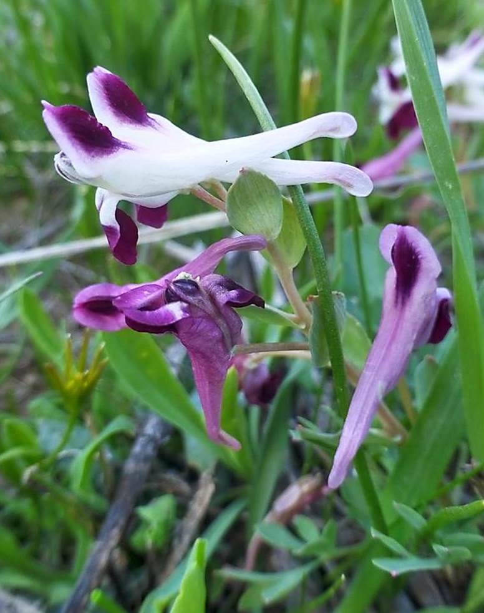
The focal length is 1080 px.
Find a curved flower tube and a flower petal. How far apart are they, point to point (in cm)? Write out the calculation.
Curved flower tube: pixel (172, 156), depth ~ 7.9 cm
Flower petal: pixel (392, 332), depth ~ 8.8 cm
Gap in the image plane ~ 2.2 cm
Depth gap = 8.8 - 7.9 = 0.9 cm
Straight-line distance = sqrt(gap in the image plane**2 + depth gap**2) = sqrt(2.2**2 + 0.9**2) = 2.4 cm
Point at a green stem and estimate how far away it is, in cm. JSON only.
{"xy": [317, 269], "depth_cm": 8.0}
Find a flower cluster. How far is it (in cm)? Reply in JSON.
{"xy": [211, 296], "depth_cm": 8.0}
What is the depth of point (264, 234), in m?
0.081
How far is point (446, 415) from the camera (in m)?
0.097
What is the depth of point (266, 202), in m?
0.079
